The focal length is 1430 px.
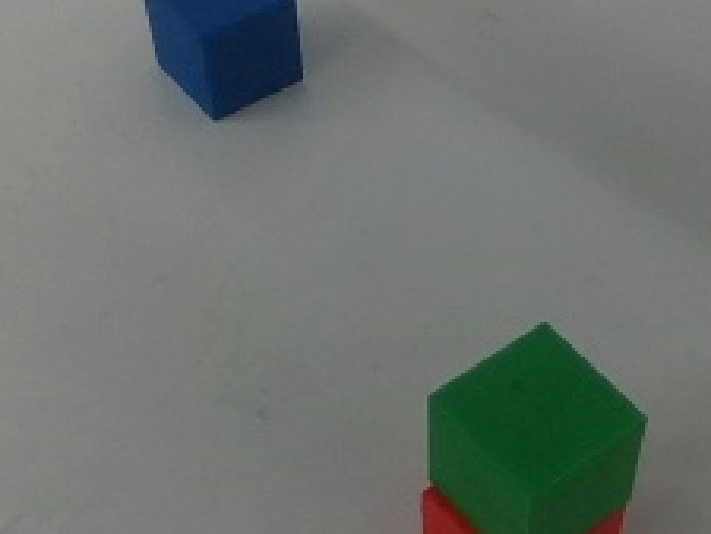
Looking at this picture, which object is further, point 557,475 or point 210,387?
point 210,387

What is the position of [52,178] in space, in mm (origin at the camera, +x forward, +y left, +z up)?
(650, 132, 38)

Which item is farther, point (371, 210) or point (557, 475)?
point (371, 210)

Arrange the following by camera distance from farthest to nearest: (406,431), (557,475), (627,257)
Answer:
1. (627,257)
2. (406,431)
3. (557,475)

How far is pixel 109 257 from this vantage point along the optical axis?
2.038 ft

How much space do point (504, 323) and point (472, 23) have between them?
0.183m

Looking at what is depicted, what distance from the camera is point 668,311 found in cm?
59.4

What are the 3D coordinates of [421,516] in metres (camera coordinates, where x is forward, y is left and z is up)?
(0.496, -0.023, -0.087)

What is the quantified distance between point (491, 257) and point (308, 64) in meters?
0.143

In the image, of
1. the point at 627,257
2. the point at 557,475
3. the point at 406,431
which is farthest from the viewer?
the point at 627,257

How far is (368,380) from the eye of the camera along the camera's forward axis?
57.5 centimetres

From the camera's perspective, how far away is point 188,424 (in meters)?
0.565

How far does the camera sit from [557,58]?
2.270 ft

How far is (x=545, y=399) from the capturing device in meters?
0.438

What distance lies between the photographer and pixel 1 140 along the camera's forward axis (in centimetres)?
66.6

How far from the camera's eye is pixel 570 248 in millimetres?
616

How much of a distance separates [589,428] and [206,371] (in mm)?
199

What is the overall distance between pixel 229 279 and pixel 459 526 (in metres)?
0.179

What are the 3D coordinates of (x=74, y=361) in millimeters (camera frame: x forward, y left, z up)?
(587, 112, -39)

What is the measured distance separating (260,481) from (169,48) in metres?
0.224

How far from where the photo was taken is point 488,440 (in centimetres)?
43.2

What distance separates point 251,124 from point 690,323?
22.1 centimetres
